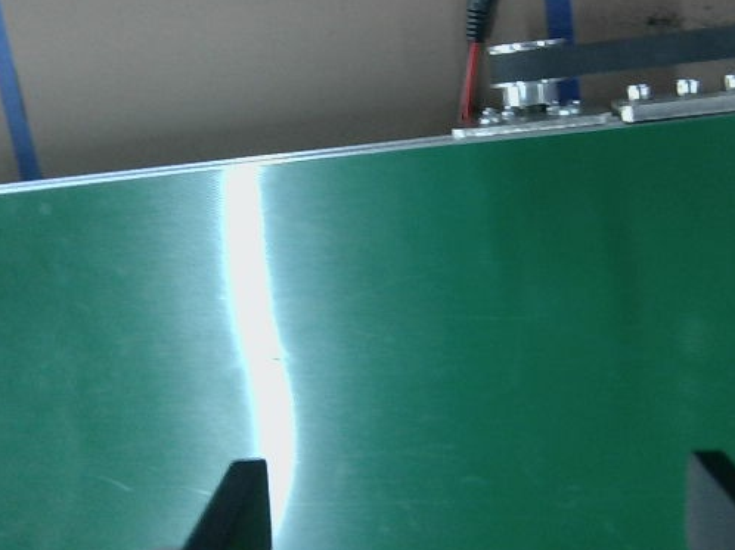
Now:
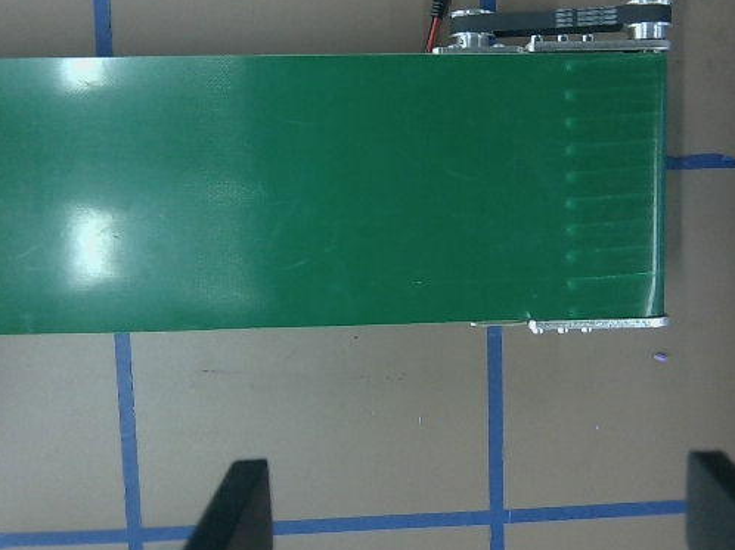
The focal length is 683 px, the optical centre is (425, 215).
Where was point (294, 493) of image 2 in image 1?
out of view
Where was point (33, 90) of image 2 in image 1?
out of view
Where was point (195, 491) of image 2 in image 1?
out of view
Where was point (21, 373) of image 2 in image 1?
out of view
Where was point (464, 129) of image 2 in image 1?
[518, 263]
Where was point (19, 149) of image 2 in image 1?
out of view
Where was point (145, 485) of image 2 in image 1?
out of view
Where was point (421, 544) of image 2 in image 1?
out of view
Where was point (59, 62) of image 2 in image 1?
out of view
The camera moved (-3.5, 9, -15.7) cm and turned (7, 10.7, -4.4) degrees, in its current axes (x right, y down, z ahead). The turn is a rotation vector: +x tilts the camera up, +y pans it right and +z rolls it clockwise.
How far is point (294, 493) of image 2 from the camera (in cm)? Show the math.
Same point in image 1: out of view, so can't triangulate
Estimated depth ≈ 46.2 cm
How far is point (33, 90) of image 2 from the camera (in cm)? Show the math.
Same point in image 1: out of view, so can't triangulate
Estimated depth ≈ 36.0 cm
